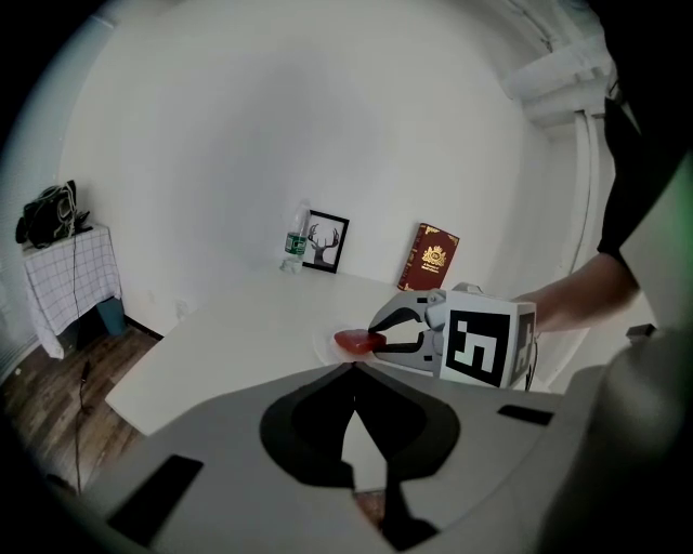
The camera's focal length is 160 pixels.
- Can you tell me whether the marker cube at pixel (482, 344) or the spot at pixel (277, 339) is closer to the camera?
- The marker cube at pixel (482, 344) is closer.
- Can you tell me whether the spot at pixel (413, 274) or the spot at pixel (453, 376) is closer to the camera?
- The spot at pixel (453, 376) is closer.
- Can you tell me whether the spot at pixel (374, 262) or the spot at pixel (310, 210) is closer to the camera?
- The spot at pixel (310, 210) is closer.
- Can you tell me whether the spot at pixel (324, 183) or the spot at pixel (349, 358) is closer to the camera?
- The spot at pixel (349, 358) is closer.
